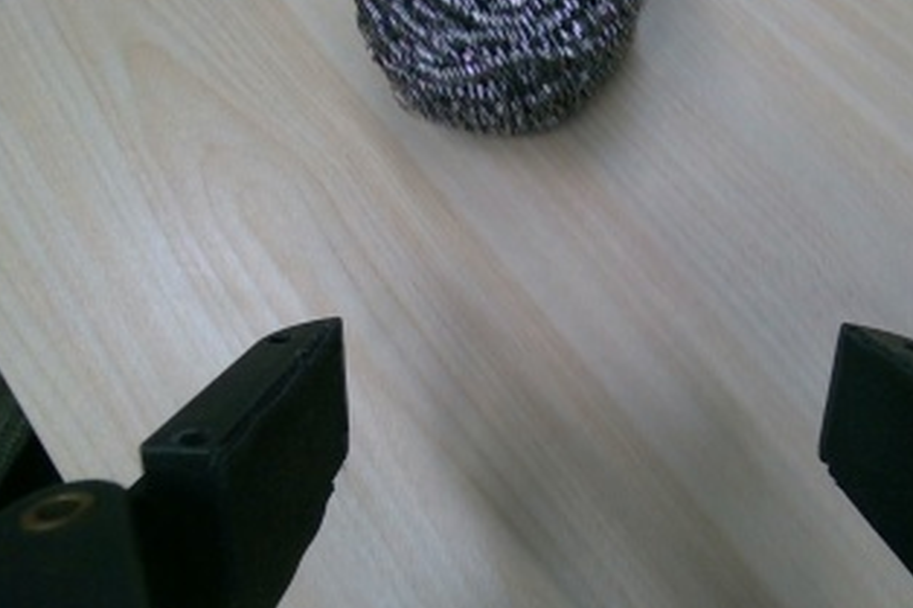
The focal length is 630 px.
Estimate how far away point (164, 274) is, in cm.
14.5
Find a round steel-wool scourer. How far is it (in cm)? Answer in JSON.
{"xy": [495, 33], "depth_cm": 11.1}
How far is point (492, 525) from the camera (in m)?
0.129
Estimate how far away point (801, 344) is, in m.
0.128
